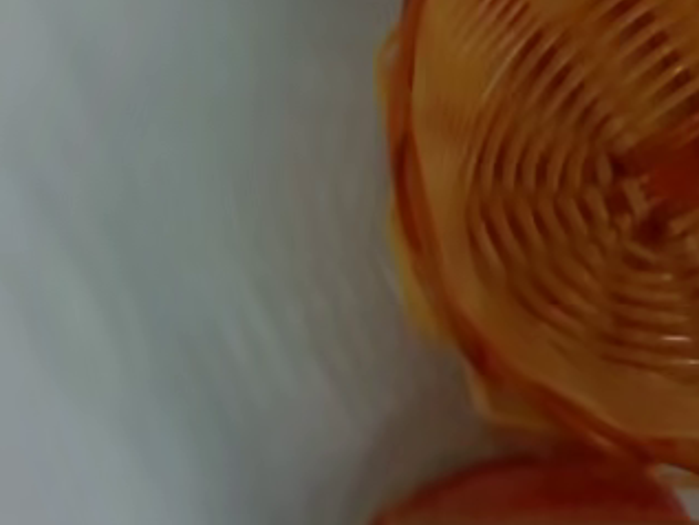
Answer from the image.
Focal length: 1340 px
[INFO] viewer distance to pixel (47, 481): 8 inches.
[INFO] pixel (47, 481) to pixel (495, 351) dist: 3 inches.
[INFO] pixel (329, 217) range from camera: 9 inches.
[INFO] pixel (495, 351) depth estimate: 8 inches.
